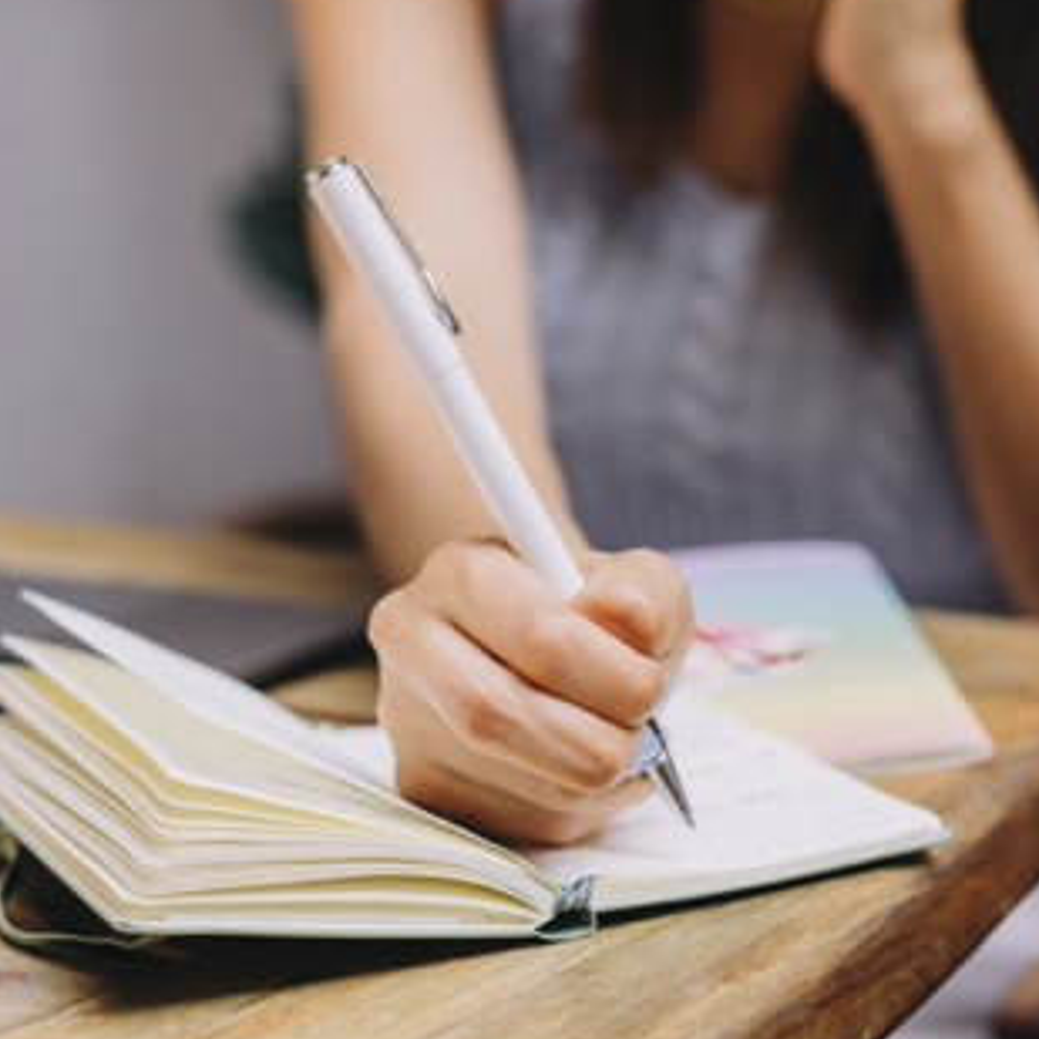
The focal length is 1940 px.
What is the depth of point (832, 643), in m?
0.64
